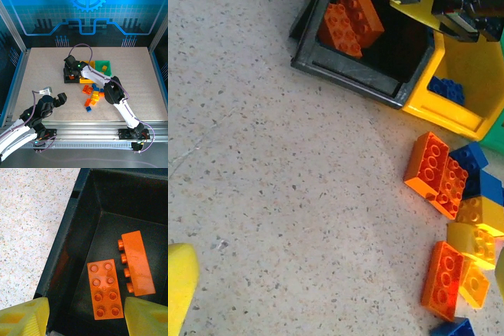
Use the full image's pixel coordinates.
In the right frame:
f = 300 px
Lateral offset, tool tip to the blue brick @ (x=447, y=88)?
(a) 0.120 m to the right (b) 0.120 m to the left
a
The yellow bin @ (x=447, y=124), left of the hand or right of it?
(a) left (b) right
b
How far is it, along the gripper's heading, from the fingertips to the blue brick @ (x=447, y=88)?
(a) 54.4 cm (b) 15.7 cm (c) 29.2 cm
c
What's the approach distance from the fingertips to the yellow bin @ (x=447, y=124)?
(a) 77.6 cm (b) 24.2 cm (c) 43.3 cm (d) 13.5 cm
b
